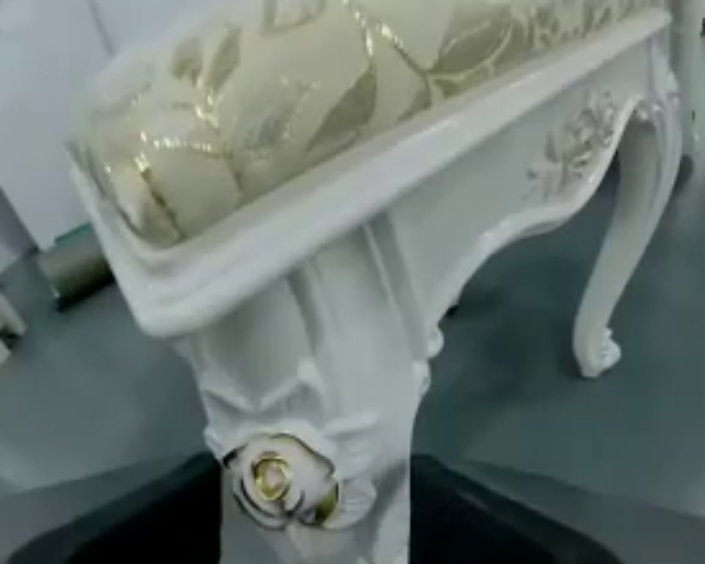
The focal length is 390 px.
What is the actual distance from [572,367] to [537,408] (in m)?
0.078

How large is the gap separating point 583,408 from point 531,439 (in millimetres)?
74

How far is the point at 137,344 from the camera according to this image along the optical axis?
69.9 cm

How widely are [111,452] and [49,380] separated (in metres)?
0.299

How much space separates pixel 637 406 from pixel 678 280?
0.255 meters

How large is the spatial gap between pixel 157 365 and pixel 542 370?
0.617 metres

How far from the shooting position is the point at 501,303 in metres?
0.565

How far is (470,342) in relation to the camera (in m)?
0.527

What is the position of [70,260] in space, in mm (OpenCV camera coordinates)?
(-709, -49, 833)

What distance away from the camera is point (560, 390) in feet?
1.428

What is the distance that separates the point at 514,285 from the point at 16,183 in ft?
4.089

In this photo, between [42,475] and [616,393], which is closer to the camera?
[616,393]

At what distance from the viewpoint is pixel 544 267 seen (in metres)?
0.600

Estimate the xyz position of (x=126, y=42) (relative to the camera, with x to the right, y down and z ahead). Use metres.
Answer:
(-0.744, -0.802, 1.033)

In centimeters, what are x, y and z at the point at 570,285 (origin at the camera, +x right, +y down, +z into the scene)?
(33.4, 0.8, 56.0)

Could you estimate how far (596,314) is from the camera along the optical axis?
379mm

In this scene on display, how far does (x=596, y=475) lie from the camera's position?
0.353m

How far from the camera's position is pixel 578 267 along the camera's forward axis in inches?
23.04

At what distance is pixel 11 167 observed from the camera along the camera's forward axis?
819mm
